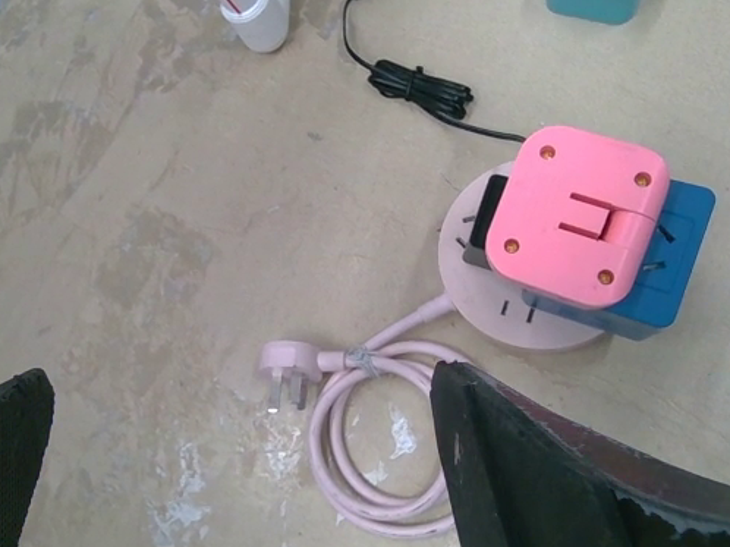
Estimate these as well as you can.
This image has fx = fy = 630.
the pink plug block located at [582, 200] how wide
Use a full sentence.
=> Measured across, the pink plug block located at [582, 200] comes to 2.2 in.
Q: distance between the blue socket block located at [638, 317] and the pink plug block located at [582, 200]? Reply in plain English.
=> Straight-line distance, the blue socket block located at [638, 317] to the pink plug block located at [582, 200]: 2.0 in.
